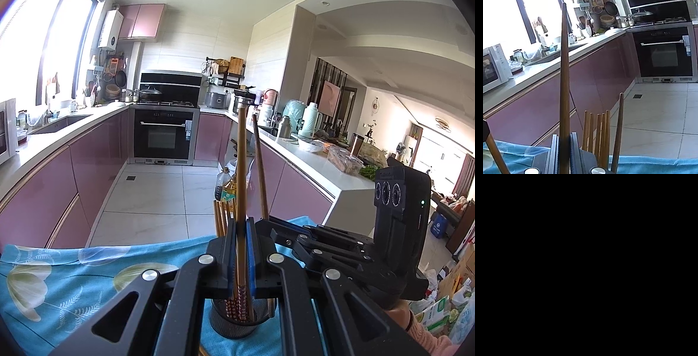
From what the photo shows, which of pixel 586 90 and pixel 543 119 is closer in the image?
pixel 543 119

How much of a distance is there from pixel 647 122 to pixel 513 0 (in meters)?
1.841

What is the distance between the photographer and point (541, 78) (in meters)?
1.007

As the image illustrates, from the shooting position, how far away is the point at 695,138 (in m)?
1.181

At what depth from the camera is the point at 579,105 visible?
1318mm

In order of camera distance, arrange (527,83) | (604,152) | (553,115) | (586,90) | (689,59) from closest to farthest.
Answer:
1. (604,152)
2. (527,83)
3. (553,115)
4. (586,90)
5. (689,59)

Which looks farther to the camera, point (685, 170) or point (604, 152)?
point (685, 170)

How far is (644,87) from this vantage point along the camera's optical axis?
7.374 ft

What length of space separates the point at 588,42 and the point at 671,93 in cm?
113.3

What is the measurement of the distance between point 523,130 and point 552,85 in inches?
13.92

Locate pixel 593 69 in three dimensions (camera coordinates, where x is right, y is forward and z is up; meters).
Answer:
(0.027, 1.493, 0.155)

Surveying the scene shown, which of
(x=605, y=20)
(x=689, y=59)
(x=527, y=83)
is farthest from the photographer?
(x=605, y=20)

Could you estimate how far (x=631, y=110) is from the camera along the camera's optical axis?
1.827 m

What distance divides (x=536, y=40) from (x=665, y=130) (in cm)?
158.8

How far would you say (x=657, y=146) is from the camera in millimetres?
1254

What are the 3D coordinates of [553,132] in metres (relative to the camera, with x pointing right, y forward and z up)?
(-0.232, 1.072, -0.298)

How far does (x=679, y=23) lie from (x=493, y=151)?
2.178 m

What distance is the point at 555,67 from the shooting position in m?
1.110

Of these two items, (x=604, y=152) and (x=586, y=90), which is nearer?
(x=604, y=152)

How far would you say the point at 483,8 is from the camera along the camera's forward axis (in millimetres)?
1251

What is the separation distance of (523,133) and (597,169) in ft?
2.970

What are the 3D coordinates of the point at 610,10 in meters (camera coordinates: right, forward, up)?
(0.346, 2.541, 1.209)

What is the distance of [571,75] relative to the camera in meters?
1.240
